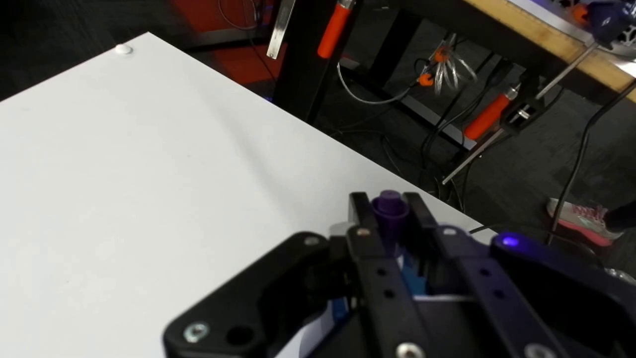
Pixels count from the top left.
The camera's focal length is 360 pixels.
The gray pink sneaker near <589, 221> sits 1385 mm from the camera.
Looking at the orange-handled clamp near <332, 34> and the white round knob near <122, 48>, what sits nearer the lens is the white round knob.
